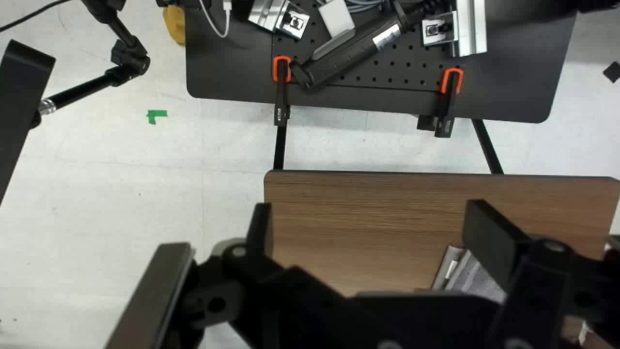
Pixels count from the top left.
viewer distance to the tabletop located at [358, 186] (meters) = 0.652
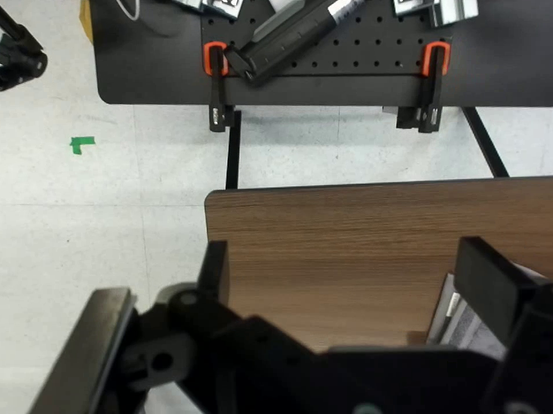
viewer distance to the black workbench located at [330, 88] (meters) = 0.560
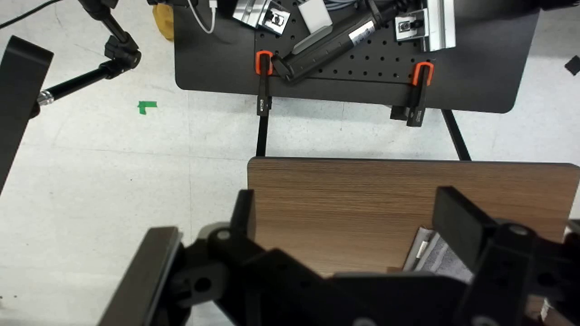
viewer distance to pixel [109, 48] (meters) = 0.545
